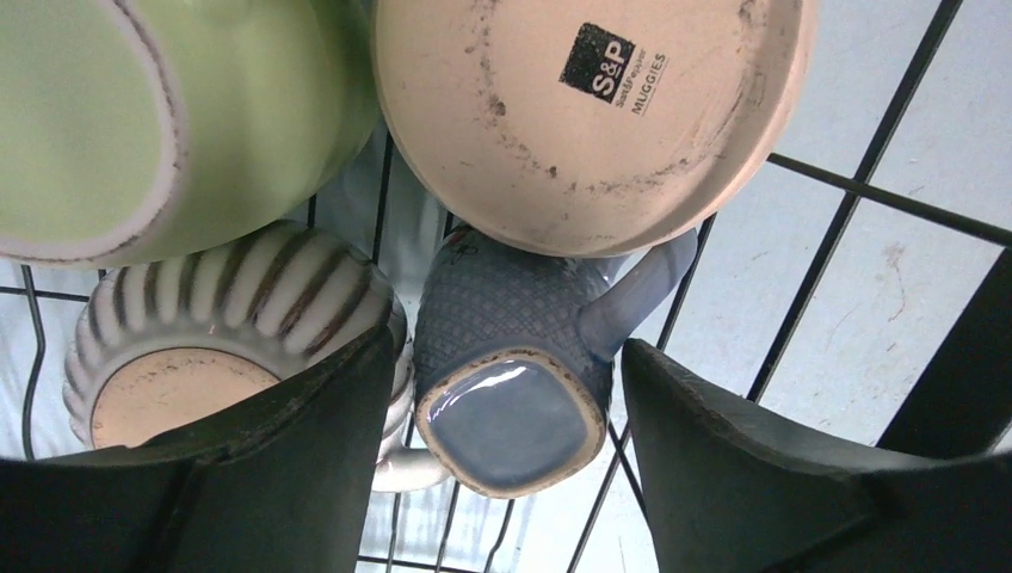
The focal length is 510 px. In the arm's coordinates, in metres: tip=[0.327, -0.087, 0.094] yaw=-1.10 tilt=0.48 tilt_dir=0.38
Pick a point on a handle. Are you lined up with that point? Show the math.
Handle: pixel (616, 313)
Where the gripper would land: (503, 349)
Gap right in the picture ≈ 0.028 m
Gap up in the picture ≈ 0.018 m
Picture right, in the arm's axes = (cos(yaw), sin(yaw)) = (cos(-1.10), sin(-1.10)) = (0.454, -0.891)
Picture up, in the arm's axes = (-sin(yaw), cos(yaw)) = (0.891, 0.454)
Move = gap right × picture right + gap up × picture up = 0.028 × (0.454, -0.891) + 0.018 × (0.891, 0.454) = (0.029, -0.017) m
New position = tip + move = (0.327, -0.087) + (0.029, -0.017) = (0.356, -0.104) m
Length of the move = √(0.029² + (-0.017)²) = 0.034 m
Lined up (within 0.02 m)? 0.034 ≥ 0.02, so no
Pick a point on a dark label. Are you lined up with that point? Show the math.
Dark label: pixel (602, 50)
Where the gripper would land: (503, 349)
Gap right in the picture ≈ 0.017 m
Gap up in the picture ≈ 0.078 m
Picture right, in the arm's axes = (cos(yaw), sin(yaw)) = (cos(-1.10), sin(-1.10)) = (0.454, -0.891)
Picture up, in the arm's axes = (-sin(yaw), cos(yaw)) = (0.891, 0.454)
Move = gap right × picture right + gap up × picture up = 0.017 × (0.454, -0.891) + 0.078 × (0.891, 0.454) = (0.077, 0.020) m
New position = tip + move = (0.327, -0.087) + (0.077, 0.020) = (0.404, -0.067) m
Length of the move = √(0.077² + 0.020²) = 0.080 m
Lined up (within 0.02 m)? 0.080 ≥ 0.02, so no
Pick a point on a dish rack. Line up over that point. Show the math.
Dish rack: pixel (918, 408)
Where the gripper would land: (503, 349)
Gap right in the picture ≈ 0.070 m
Gap up in the picture ≈ 0.021 m (as if seen from straight overhead; perspective puts the point's pixel below the landing spot)
Picture right, in the arm's axes = (cos(yaw), sin(yaw)) = (cos(-1.10), sin(-1.10)) = (0.454, -0.891)
Picture up, in the arm's axes = (-sin(yaw), cos(yaw)) = (0.891, 0.454)
Move = gap right × picture right + gap up × picture up = 0.070 × (0.454, -0.891) + 0.021 × (0.891, 0.454) = (0.050, -0.053) m
New position = tip + move = (0.327, -0.087) + (0.050, -0.053) = (0.377, -0.140) m
Length of the move = √(0.050² + (-0.053)²) = 0.073 m
Lined up already (within 0.02 m)? 0.073 ≥ 0.02, so no
